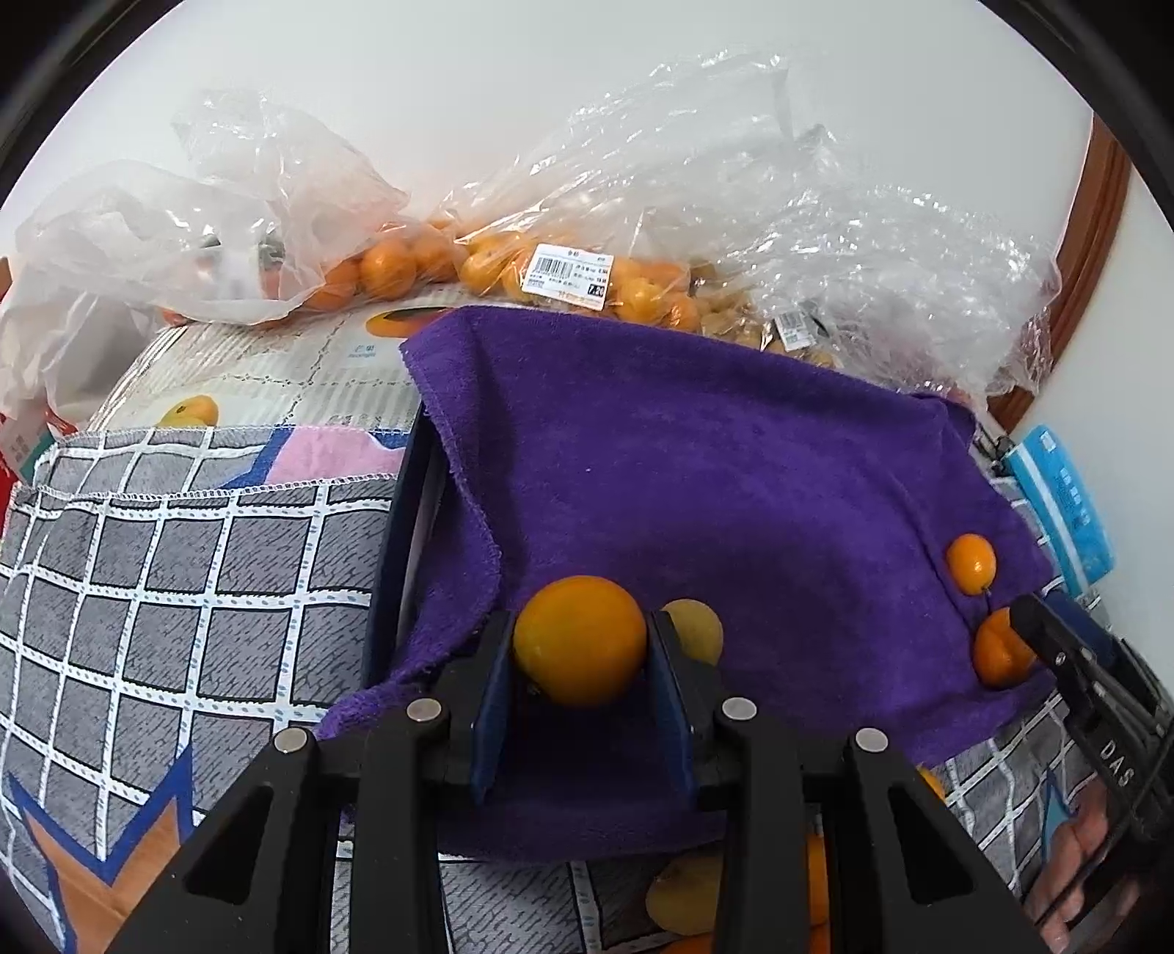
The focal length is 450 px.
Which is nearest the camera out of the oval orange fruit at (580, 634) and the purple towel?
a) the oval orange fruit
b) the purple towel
a
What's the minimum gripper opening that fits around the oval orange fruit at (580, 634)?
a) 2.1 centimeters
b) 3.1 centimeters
b
